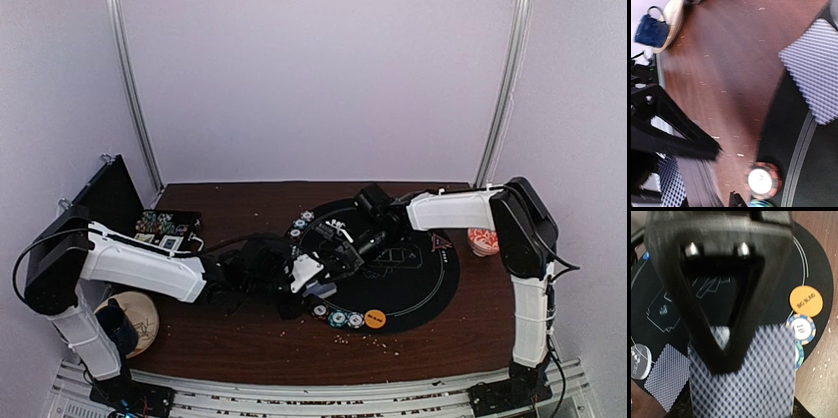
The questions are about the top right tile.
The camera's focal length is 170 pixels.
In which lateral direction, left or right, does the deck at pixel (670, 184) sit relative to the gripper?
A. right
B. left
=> B
